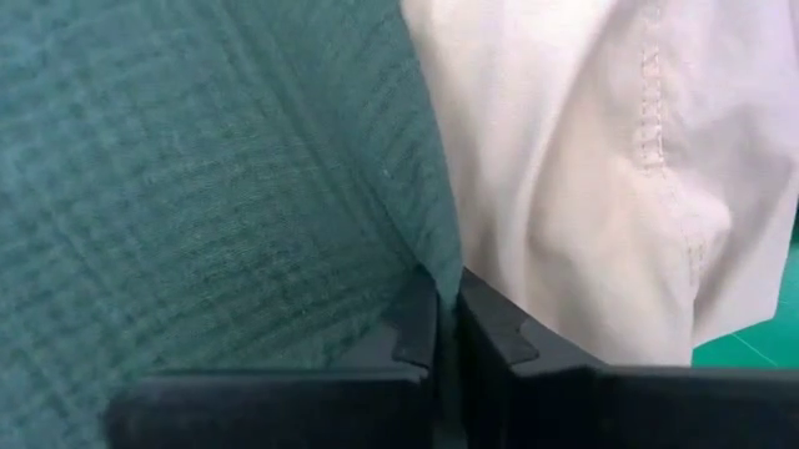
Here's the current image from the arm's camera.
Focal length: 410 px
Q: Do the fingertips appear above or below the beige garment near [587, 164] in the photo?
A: Below.
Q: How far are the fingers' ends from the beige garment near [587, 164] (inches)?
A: ~2.4 inches.
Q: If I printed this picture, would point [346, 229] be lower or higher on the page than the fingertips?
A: Higher.
